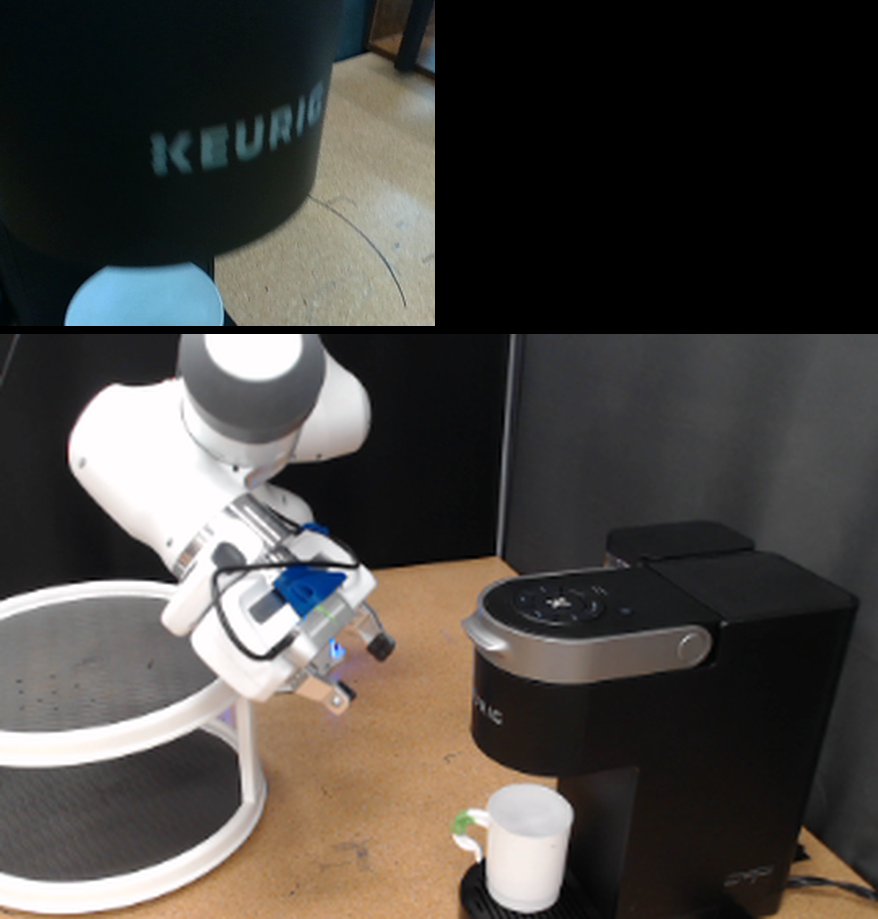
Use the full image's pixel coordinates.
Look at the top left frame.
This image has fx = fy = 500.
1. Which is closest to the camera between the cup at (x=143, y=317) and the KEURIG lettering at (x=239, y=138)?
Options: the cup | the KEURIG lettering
the KEURIG lettering
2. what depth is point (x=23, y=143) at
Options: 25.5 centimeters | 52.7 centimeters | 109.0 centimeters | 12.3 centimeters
12.3 centimeters
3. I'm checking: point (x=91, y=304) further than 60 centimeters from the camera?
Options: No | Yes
No
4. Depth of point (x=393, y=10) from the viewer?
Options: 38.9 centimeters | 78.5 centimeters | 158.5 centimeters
78.5 centimeters
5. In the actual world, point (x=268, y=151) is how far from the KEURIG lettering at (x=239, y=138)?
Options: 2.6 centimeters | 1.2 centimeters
1.2 centimeters
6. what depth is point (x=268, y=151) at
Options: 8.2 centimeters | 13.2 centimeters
13.2 centimeters
